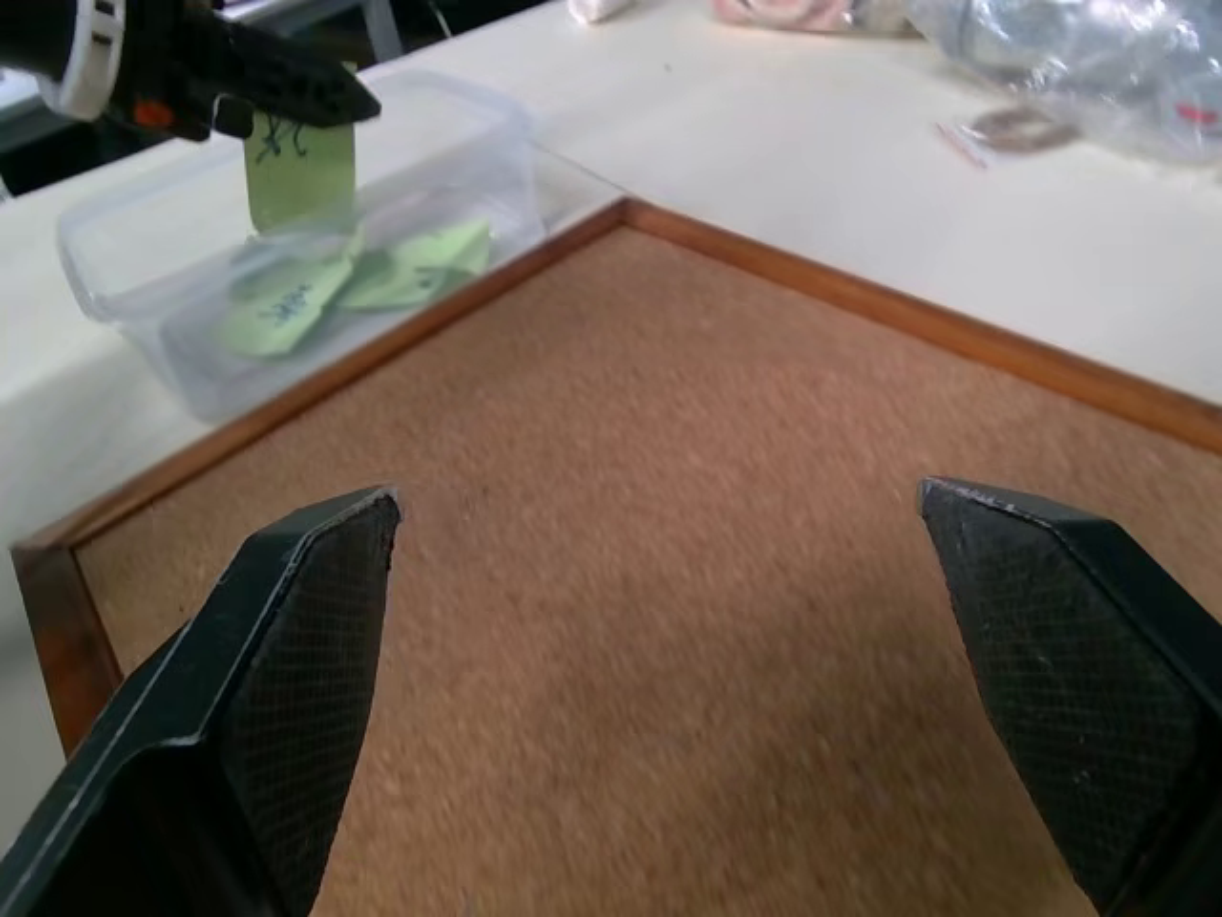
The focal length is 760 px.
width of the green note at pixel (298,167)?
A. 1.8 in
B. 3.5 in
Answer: A. 1.8 in
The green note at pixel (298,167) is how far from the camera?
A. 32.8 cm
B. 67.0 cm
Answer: A. 32.8 cm
